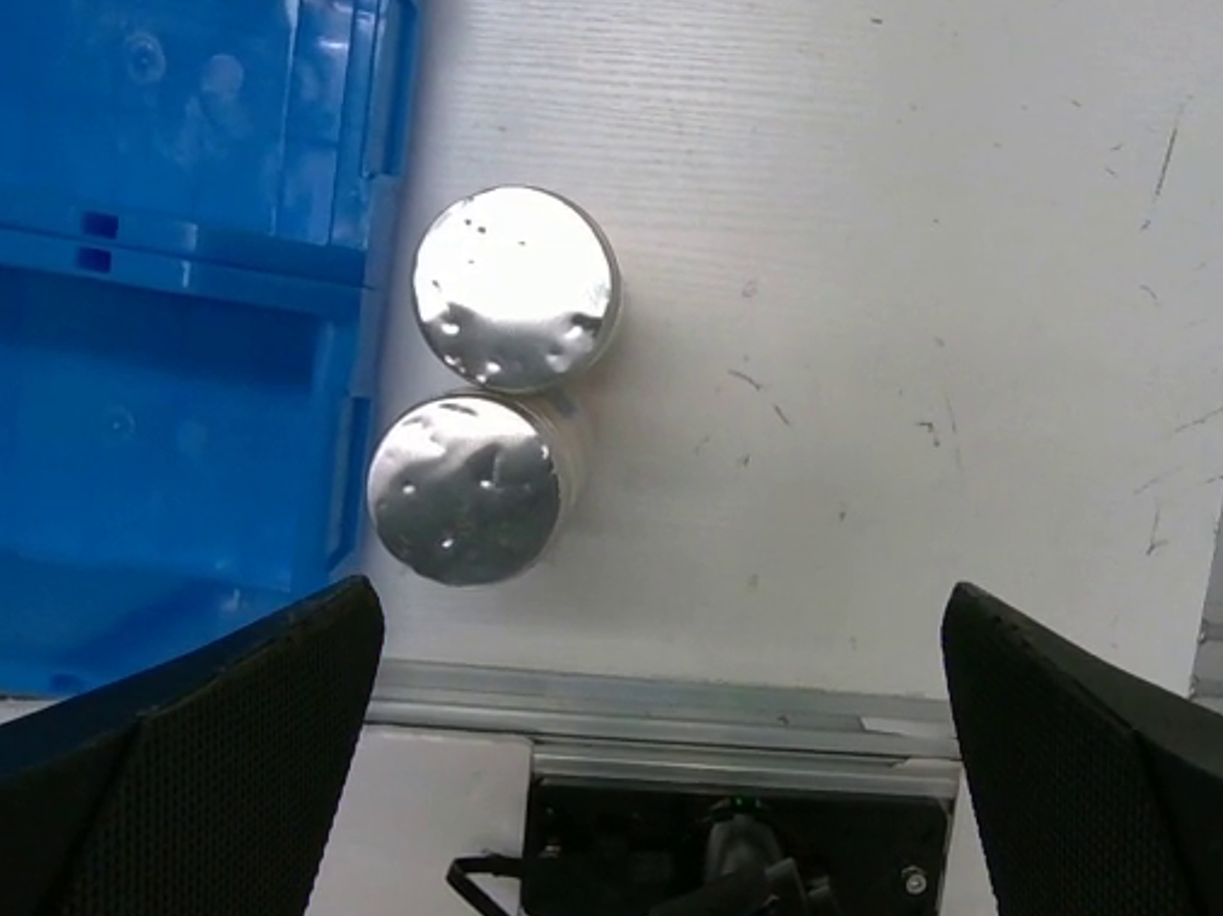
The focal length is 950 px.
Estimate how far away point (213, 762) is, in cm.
9.9
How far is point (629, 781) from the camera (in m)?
0.45
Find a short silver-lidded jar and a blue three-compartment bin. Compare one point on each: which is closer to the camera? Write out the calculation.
Short silver-lidded jar: pixel (518, 288), depth ~ 26.3 cm
Blue three-compartment bin: pixel (170, 83), depth ~ 38.5 cm
Comparison: 26.3 < 38.5
Closer: short silver-lidded jar
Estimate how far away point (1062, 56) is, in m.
0.41
